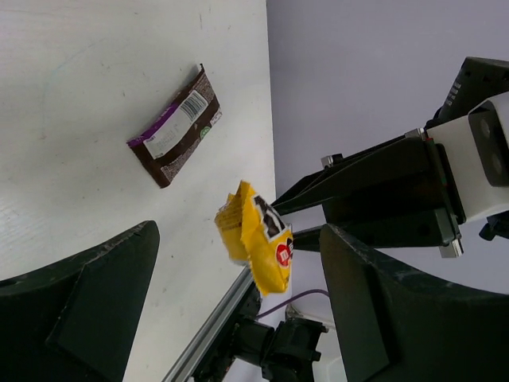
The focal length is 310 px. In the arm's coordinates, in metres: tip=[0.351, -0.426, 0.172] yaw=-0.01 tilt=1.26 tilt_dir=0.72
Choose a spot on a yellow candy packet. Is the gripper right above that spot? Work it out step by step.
Yellow candy packet: pixel (257, 238)
Spot straight below the gripper: (38, 201)
Offset right in the image ≈ 0.015 m
Offset up in the image ≈ -0.009 m
Image right, in the arm's axes = (cos(yaw), sin(yaw)) = (cos(-0.01), sin(-0.01)) = (1.000, -0.010)
Image up, in the arm's axes = (-sin(yaw), cos(yaw)) = (0.010, 1.000)
Move = offset right × image right + offset up × image up = 0.015 × (1.000, -0.010) + (-0.009) × (0.010, 1.000) = (0.015, -0.009) m
Goal = tip + move = (0.351, -0.426) + (0.015, -0.009) = (0.366, -0.435) m
Length of the move = √(0.015² + (-0.009)²) = 0.017 m
Lined up (within 0.02 m)? 0.017 < 0.02, so yes
